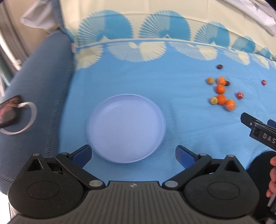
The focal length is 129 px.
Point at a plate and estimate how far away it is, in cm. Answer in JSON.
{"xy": [127, 128], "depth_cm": 35.0}
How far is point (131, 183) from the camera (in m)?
0.060
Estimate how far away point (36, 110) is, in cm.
25.8
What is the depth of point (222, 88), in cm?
38.1
